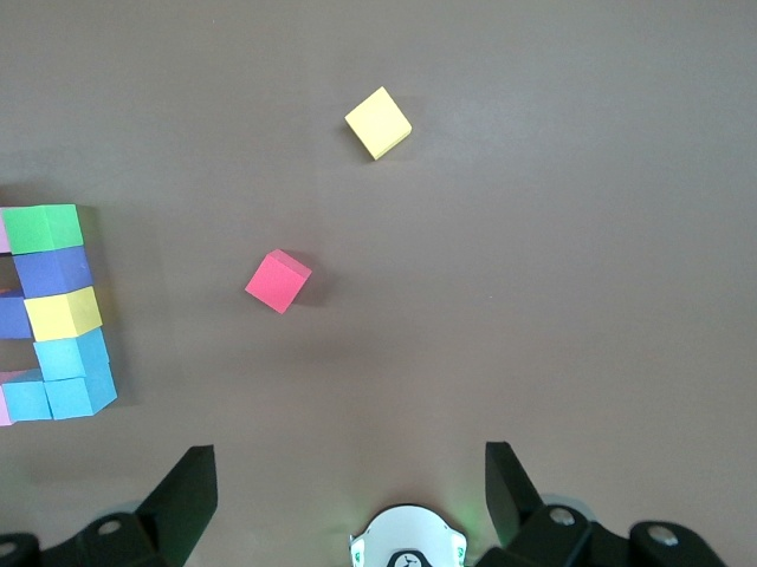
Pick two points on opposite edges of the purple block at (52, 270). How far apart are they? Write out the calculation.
Physical span: about 6.1 cm
Edge pixels: (50, 250), (56, 294)
Apparent span = sqrt((56 - 50)^2 + (294 - 250)^2) = 44 px
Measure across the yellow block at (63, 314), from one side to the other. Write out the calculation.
Physical span: about 5.9 cm
Edge pixels: (59, 295), (68, 337)
Apparent span = sqrt((68 - 59)^2 + (337 - 295)^2) = 43 px
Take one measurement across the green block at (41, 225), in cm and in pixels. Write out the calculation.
Physical span: about 6.0 cm
Edge pixels: (39, 205), (45, 251)
Apparent span = sqrt((45 - 39)^2 + (251 - 205)^2) = 46 px
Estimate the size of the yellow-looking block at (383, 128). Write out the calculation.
Physical span: about 6.5 cm
Edge pixels: (363, 102), (395, 144)
Apparent span = sqrt((395 - 363)^2 + (144 - 102)^2) = 53 px
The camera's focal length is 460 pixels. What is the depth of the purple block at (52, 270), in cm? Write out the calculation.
Distance from the camera = focal length * physical span / apparent span = 460 * 6.1 / 44 = 63.8 cm
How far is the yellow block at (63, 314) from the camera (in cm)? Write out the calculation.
Distance from the camera = focal length * physical span / apparent span = 460 * 5.9 / 43 = 63.1 cm
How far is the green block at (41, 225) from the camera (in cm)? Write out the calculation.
Distance from the camera = focal length * physical span / apparent span = 460 * 6.0 / 46 = 60.0 cm
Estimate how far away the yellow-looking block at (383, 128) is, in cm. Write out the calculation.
Distance from the camera = focal length * physical span / apparent span = 460 * 6.5 / 53 = 56.4 cm
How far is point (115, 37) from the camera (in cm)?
61.2
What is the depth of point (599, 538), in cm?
10.2
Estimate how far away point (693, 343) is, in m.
0.679
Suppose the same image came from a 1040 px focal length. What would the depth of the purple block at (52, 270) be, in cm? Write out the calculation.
Distance from the camera = focal length * physical span / apparent span = 1040 * 6.1 / 44 = 144.2 cm
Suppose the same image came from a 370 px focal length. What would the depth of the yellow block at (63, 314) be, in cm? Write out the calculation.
Distance from the camera = focal length * physical span / apparent span = 370 * 5.9 / 43 = 50.8 cm
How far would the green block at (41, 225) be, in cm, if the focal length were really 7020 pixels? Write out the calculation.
Distance from the camera = focal length * physical span / apparent span = 7020 * 6.0 / 46 = 915.7 cm
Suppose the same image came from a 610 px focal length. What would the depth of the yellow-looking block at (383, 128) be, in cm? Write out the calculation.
Distance from the camera = focal length * physical span / apparent span = 610 * 6.5 / 53 = 74.8 cm
